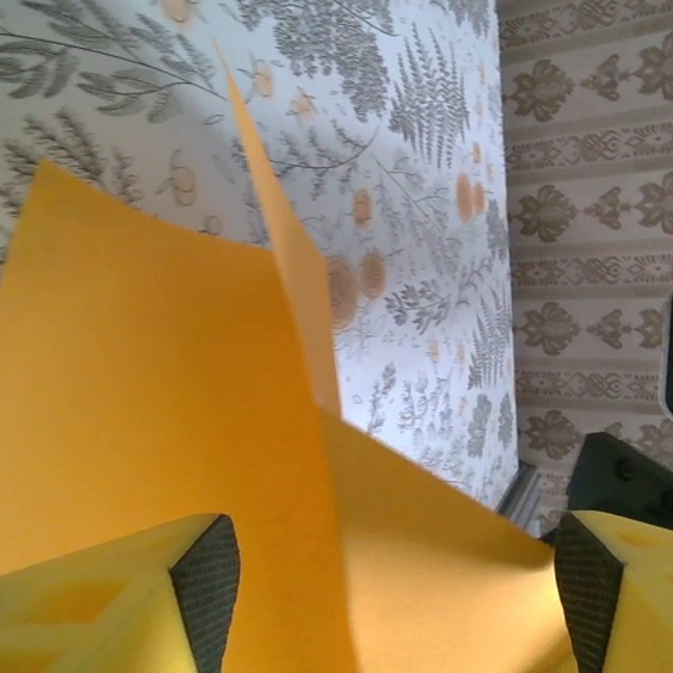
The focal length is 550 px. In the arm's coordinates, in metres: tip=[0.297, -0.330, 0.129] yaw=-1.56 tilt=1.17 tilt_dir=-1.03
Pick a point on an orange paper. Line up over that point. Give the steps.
Orange paper: at (145, 380)
Going straight down, the gripper lands at: (23, 479)
Offset right in the picture ≈ 0.034 m
Offset up in the picture ≈ 0.024 m
Picture right, in the arm's axes = (cos(yaw), sin(yaw)) = (cos(-1.56), sin(-1.56)) = (0.011, -1.000)
Picture up, in the arm's axes = (-sin(yaw), cos(yaw)) = (1.000, 0.011)
Move = offset right * picture right + offset up * picture up = 0.034 * (0.011, -1.000) + 0.024 * (1.000, 0.011) = (0.024, -0.034) m
New position = tip + move = (0.297, -0.330) + (0.024, -0.034) = (0.321, -0.364) m
Length of the move = sqrt(0.024^2 + (-0.034)^2) = 0.042 m
Lined up already (within 0.02 m)? 0.042 >= 0.02, so no
